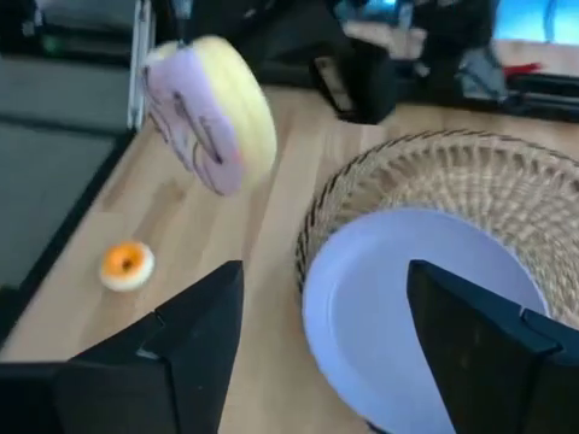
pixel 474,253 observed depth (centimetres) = 35.5
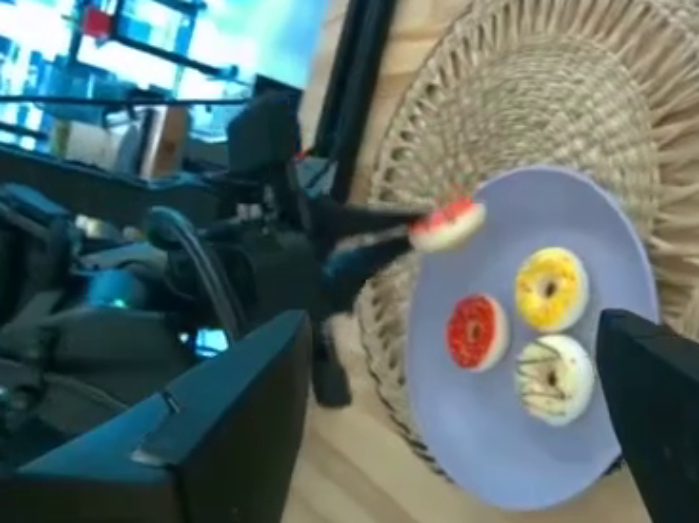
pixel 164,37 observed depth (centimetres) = 387.4
